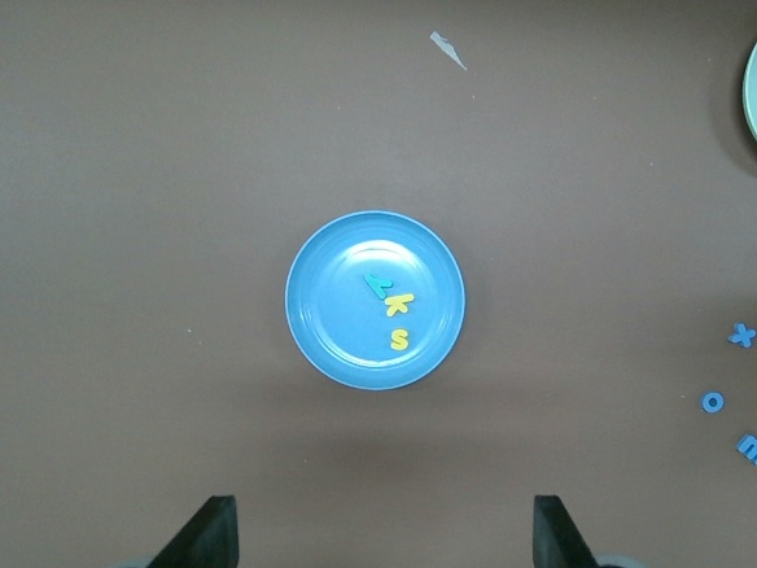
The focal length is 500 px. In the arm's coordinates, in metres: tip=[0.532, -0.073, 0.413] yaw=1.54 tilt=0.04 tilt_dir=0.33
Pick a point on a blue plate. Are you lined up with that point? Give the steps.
Blue plate: at (376, 298)
Spot straight below the gripper: (404, 325)
Offset right in the picture ≈ -0.031 m
Offset up in the picture ≈ 0.031 m
Picture right, in the arm's axes = (cos(yaw), sin(yaw)) = (cos(1.54), sin(1.54)) = (0.031, 1.000)
Picture up, in the arm's axes = (-sin(yaw), cos(yaw)) = (-1.000, 0.031)
Move = offset right × picture right + offset up × picture up = -0.031 × (0.031, 1.000) + 0.031 × (-1.000, 0.031) = (-0.032, -0.030) m
Goal = tip + move = (0.532, -0.073) + (-0.032, -0.030) = (0.500, -0.103) m
Distance to move = √((-0.032)² + (-0.030)²) = 0.044 m
Lined up (within 0.02 m)? 0.044 ≥ 0.02, so no
